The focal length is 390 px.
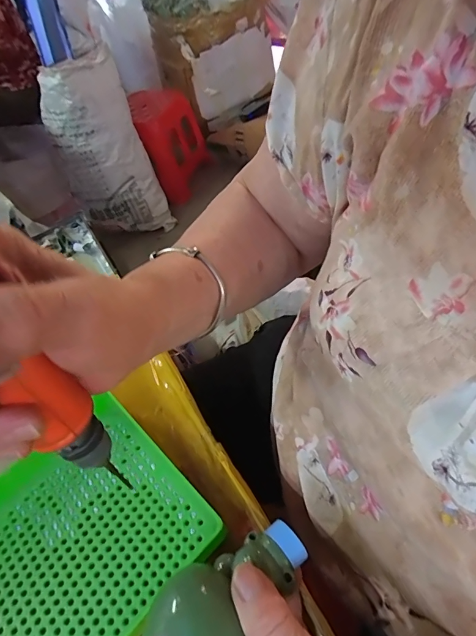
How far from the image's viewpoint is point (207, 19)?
1485mm

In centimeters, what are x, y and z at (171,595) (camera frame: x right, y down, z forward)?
(-3.6, 14.8, 20.6)

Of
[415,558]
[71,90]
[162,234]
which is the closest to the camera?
[415,558]

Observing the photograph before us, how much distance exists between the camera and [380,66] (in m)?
0.182

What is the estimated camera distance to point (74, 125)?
46.85 inches

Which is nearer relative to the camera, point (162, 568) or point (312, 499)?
point (162, 568)

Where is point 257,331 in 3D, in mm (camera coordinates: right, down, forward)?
(24, 16, 467)

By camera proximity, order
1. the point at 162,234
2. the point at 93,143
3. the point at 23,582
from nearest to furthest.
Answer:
1. the point at 23,582
2. the point at 93,143
3. the point at 162,234

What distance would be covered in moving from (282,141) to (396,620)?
0.330 m

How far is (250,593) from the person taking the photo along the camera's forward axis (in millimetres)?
190

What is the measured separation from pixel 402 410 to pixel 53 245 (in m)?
0.457

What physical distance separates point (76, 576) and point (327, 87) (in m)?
0.345

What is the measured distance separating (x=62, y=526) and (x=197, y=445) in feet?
0.361

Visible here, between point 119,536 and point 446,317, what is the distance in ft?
0.832

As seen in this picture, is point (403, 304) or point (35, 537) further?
point (35, 537)

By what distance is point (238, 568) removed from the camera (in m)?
0.200

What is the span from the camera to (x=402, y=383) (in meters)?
0.194

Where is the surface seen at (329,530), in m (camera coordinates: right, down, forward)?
(0.068, 0.158, 0.289)

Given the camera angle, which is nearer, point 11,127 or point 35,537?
point 35,537

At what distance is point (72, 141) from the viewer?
123.9cm

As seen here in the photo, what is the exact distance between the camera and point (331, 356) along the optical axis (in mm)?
238

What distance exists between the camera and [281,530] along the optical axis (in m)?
0.230

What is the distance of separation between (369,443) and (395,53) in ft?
0.690
